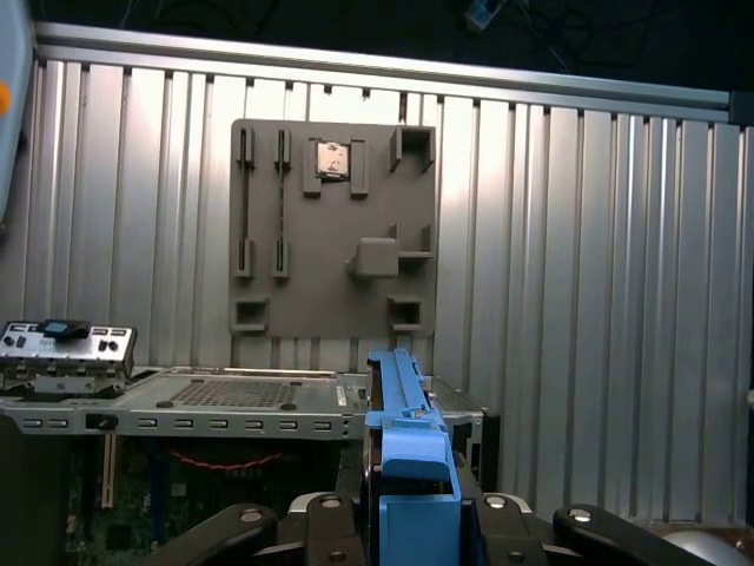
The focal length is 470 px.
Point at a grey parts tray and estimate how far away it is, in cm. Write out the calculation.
Position in the image: (333, 230)
Endpoints: (332, 124), (332, 337)
Size in pixels = 337 - 124 = 213 px
Actual size ≈ 21.6 cm
Depth = focal length * actual size / size in pixels = 470 * 21.6 / 213 = 47.7 cm
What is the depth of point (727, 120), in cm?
53.3
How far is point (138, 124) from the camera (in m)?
0.462
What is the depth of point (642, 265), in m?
0.520
